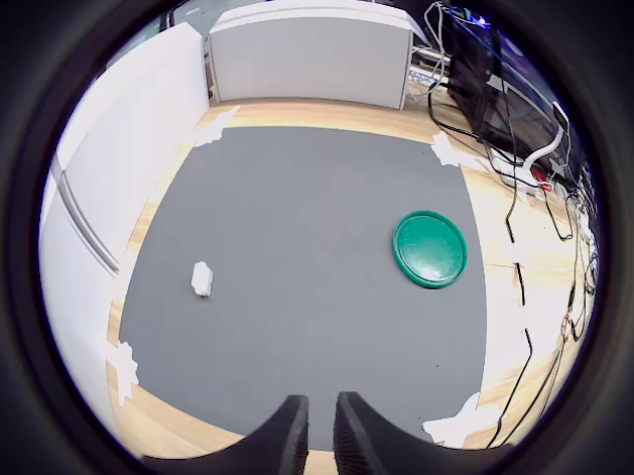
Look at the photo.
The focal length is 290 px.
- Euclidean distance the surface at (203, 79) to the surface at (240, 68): 75 mm
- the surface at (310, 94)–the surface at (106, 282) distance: 435 mm
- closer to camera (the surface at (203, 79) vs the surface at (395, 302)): the surface at (395, 302)
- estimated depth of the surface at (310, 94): 431 mm
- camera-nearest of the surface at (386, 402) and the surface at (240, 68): the surface at (386, 402)
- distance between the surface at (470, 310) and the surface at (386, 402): 123 mm
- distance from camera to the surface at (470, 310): 234 mm
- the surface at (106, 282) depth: 228 mm
